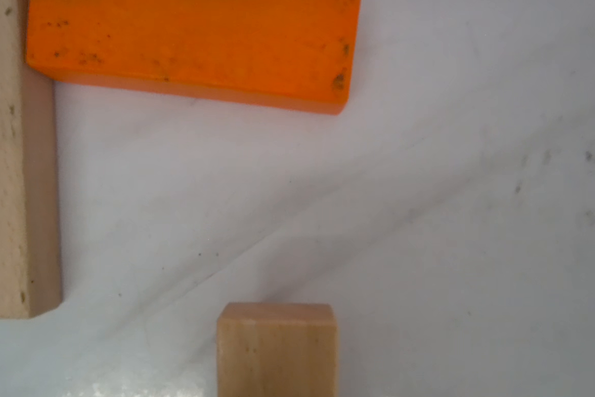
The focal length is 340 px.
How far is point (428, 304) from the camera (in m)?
0.11
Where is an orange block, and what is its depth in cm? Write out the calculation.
Location: (208, 33)
Edges: (29, 11), (354, 50)
Apparent size = √((354 − 29)² + (50 − 11)²) = 327 px
True size ≈ 8.9 cm
Depth = focal length × true size / apparent size = 340 × 8.9 / 327 = 9.3 cm
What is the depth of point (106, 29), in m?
0.09
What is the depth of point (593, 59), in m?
0.10
